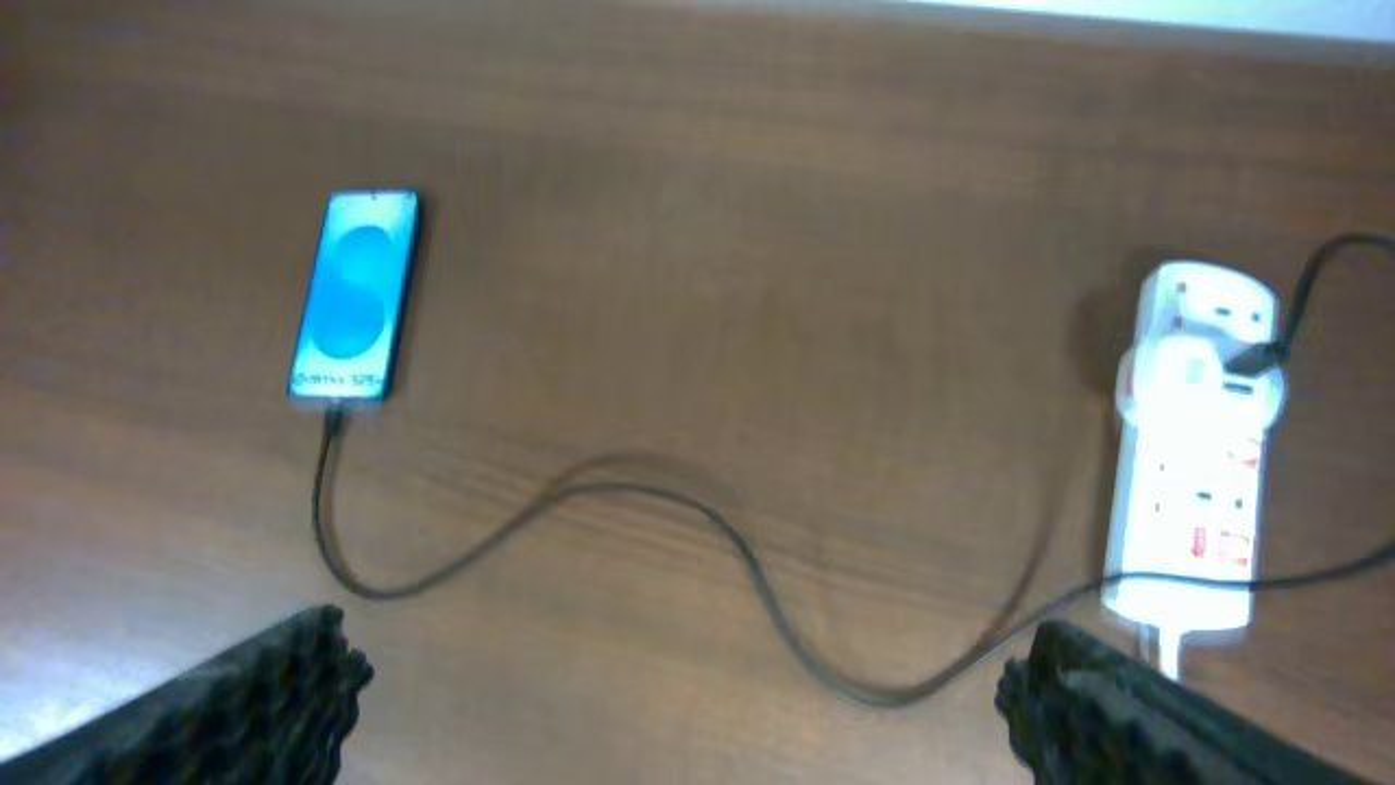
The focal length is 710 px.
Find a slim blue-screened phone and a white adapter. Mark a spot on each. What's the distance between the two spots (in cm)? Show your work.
Slim blue-screened phone: pixel (345, 347), depth ≈ 49.3 cm
White adapter: pixel (1199, 413), depth ≈ 36.3 cm
Offset in the image plane ≈ 50.7 cm
Depth offset = 49.3 - 36.3 = 13.0 cm
Distance = sqrt(offset in the image plane^2 + depth offset^2) = sqrt(50.7^2 + 13.0^2) = 52.3 cm
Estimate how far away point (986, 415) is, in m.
0.432
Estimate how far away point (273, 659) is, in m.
0.078
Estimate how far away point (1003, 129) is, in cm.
48.2
